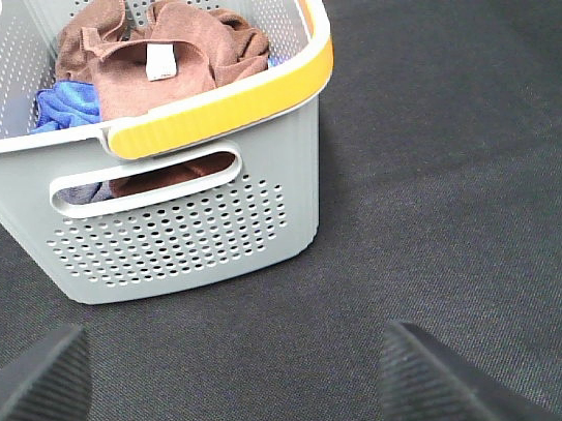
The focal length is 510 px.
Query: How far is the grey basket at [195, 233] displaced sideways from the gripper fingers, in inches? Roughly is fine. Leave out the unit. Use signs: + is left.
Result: 1
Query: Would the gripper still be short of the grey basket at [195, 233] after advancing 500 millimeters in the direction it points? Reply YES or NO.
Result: NO
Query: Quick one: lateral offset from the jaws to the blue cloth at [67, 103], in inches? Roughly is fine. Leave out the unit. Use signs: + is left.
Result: 6
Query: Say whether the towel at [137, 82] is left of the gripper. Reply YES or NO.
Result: YES
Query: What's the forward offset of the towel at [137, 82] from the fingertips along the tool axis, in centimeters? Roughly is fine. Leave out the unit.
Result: 40
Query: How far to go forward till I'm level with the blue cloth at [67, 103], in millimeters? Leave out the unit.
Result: 400
